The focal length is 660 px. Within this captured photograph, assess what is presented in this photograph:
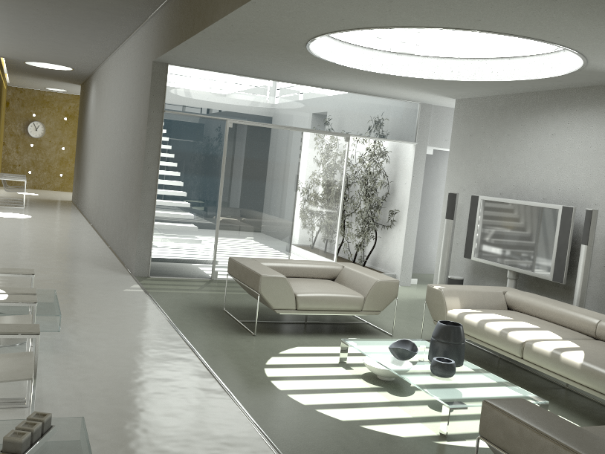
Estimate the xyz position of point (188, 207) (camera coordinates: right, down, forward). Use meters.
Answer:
(-1.47, -0.25, 8.45)

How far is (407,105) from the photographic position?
9537mm

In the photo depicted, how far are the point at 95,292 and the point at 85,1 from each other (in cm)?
352

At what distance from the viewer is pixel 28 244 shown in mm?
9935

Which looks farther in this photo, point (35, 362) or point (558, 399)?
point (558, 399)

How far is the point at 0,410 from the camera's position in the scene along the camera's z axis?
12.3 ft

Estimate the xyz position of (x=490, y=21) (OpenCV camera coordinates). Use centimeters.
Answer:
(129, -141, 459)

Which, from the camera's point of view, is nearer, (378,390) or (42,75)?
(378,390)

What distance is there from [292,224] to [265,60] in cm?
258

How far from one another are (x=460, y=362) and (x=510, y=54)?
3500mm

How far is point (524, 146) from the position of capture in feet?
25.0

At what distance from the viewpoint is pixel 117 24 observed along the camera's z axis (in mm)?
9048

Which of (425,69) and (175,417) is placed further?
(425,69)

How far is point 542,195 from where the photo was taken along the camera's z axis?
24.1ft

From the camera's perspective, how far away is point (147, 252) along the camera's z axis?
8.30 m

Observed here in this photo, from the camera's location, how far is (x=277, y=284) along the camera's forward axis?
6.06 m

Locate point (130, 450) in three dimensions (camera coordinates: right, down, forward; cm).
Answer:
(-90, 118, 344)

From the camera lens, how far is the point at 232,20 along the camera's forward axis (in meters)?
5.30

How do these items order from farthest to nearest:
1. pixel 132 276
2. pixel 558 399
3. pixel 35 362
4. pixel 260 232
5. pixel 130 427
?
pixel 260 232 → pixel 132 276 → pixel 558 399 → pixel 130 427 → pixel 35 362

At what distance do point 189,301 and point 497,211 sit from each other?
11.9ft

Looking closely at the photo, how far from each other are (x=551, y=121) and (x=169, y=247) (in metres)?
4.77

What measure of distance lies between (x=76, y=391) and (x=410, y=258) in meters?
6.49

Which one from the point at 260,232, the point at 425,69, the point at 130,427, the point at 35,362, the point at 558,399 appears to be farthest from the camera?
the point at 260,232
